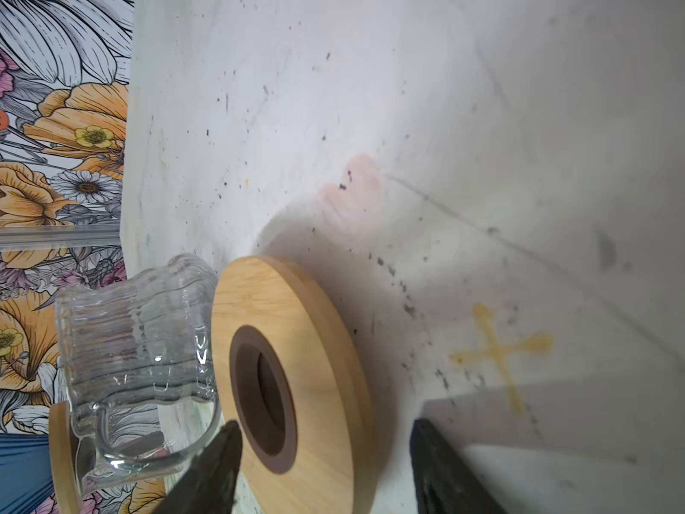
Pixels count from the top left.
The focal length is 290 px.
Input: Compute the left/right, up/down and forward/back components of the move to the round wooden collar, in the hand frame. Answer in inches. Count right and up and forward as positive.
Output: [-0.4, +0.1, +0.6]
